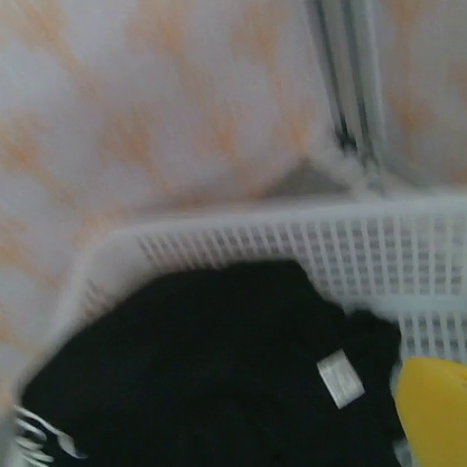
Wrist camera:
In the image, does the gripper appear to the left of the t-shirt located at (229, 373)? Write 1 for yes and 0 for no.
1

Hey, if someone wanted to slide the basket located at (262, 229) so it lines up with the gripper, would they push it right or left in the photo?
left

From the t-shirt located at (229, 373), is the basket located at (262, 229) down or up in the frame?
up

